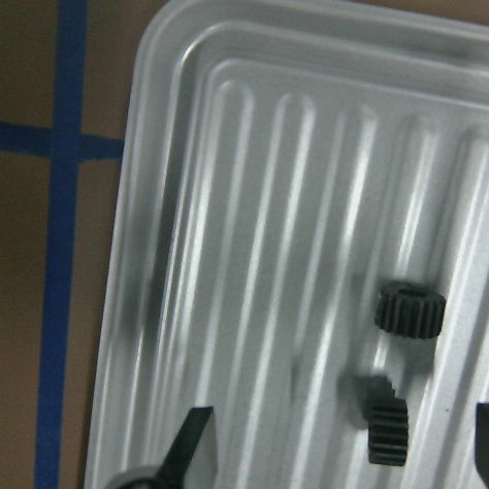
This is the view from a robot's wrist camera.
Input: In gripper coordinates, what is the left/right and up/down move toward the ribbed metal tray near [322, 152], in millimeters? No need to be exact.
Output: left 7 mm; up 89 mm
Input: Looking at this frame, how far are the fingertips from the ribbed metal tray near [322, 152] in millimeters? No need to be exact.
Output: around 90 mm
